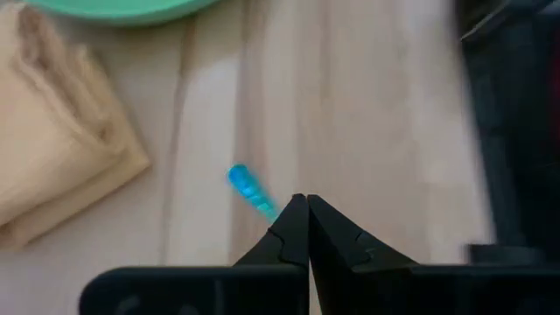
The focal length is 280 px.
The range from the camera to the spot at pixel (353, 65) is 9.2 in.
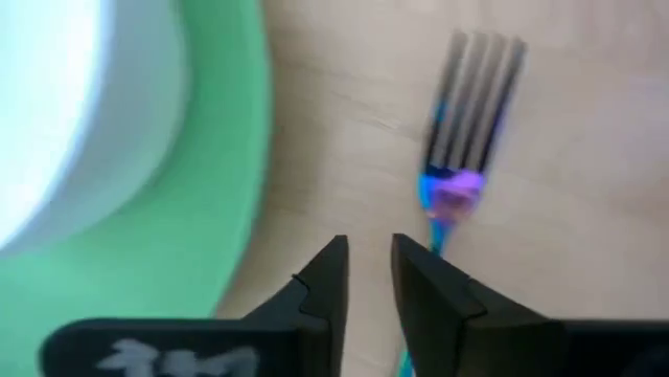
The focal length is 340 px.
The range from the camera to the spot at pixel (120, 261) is 6.6 in.
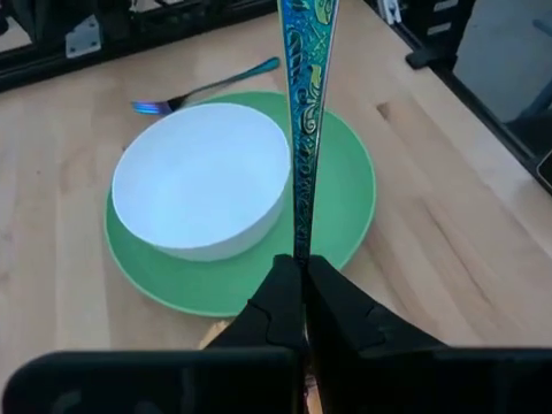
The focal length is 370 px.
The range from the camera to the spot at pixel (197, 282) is 12.4 in.
